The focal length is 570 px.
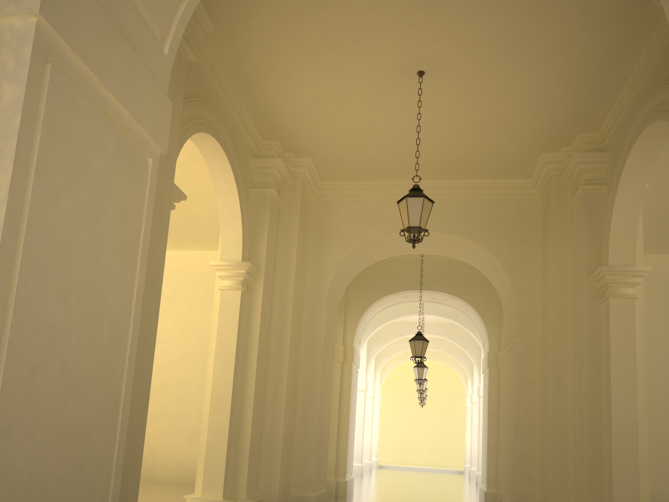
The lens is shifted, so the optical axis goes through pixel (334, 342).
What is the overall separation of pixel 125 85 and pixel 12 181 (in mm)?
1290

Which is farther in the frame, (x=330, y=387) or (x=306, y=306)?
(x=330, y=387)

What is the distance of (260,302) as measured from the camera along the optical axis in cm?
964

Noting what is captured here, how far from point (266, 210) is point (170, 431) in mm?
8519

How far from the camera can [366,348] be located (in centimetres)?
2463

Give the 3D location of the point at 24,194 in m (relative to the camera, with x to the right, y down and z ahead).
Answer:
(-1.59, -0.76, 2.93)

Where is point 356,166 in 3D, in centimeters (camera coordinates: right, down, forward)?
(41, -332, 1079)

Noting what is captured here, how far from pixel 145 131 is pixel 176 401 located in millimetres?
12965

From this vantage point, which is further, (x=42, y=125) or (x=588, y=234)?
(x=588, y=234)

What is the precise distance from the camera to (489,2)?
6614 mm

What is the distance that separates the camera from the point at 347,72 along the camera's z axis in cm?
804

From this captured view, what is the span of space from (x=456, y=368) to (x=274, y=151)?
23419 mm

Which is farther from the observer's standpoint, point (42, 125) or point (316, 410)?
point (316, 410)

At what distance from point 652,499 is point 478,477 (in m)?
9.60

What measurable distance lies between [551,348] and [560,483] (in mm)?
2195

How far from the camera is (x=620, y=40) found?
7.09 meters

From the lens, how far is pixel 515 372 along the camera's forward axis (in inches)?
414

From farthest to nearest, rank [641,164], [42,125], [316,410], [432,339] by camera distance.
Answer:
1. [432,339]
2. [316,410]
3. [641,164]
4. [42,125]

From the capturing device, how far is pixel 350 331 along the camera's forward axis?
1575cm

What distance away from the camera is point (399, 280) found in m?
15.8

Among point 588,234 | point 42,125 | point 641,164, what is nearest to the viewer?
point 42,125

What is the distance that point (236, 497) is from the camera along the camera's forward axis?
911 cm

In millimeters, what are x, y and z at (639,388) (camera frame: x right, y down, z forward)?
(4517, 685, 8480)
